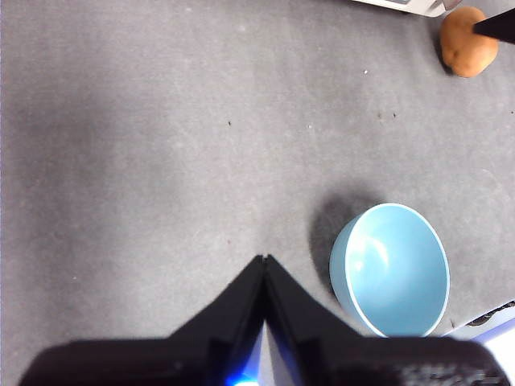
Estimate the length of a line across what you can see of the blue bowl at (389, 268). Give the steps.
Actual span ≈ 11.4 cm
Edge pixels: (330, 269), (448, 269)
Span in the image = 448 - 330 = 118 px
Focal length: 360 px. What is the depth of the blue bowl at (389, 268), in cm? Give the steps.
Distance = focal length * actual span / span in the image = 360 * 11.4 / 118 = 34.8 cm
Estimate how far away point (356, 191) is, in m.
0.388
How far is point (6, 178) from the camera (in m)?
0.255
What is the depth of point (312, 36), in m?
0.404
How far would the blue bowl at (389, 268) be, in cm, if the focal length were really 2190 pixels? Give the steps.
Distance = focal length * actual span / span in the image = 2190 * 11.4 / 118 = 211.6 cm
